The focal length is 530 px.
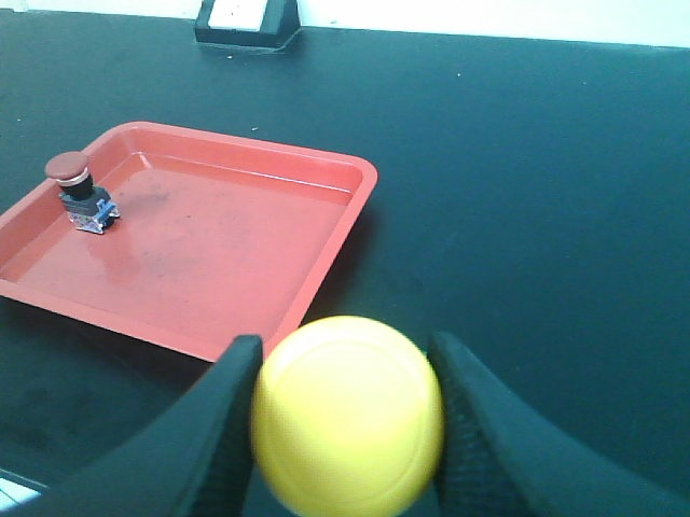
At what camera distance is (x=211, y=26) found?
83.7 cm

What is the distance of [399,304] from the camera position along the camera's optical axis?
1.460 feet

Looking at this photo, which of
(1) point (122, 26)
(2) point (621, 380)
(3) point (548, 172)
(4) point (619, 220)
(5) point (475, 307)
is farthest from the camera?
(1) point (122, 26)

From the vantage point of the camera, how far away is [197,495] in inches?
2.47

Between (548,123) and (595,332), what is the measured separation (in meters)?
0.297

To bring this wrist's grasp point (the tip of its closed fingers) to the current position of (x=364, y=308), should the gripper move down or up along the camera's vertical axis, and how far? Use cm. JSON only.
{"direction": "down", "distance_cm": 2.6}

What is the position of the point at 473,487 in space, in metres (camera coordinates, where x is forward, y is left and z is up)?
(0.065, -0.016, -0.030)

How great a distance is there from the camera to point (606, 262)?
0.462 meters

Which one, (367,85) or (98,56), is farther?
(98,56)

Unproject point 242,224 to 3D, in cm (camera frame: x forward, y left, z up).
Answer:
(53.0, 10.2, 1.6)

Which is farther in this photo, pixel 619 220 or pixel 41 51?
pixel 41 51

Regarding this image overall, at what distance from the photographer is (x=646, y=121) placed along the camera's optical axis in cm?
61.0

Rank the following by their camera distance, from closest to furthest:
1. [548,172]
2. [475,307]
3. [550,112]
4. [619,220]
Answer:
[475,307] < [619,220] < [548,172] < [550,112]

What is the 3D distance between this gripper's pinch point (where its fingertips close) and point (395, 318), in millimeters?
318

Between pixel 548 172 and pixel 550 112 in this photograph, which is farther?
pixel 550 112

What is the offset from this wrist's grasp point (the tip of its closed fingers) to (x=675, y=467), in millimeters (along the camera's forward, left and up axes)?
(216, -207, -113)

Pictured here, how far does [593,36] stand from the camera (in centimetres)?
75.4

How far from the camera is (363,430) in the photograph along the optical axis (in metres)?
0.089

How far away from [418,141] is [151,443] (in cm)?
56.9

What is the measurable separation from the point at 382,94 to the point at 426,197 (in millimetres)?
222

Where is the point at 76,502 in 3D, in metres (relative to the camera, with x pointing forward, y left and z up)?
(0.066, 0.033, -0.032)

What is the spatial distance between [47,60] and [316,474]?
3.195ft

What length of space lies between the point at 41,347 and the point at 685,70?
2.564 feet

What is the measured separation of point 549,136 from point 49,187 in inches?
21.20

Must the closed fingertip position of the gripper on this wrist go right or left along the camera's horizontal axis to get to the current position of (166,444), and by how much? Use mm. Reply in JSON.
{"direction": "left", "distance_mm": 26}

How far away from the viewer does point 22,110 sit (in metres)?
0.746

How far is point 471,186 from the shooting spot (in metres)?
0.550
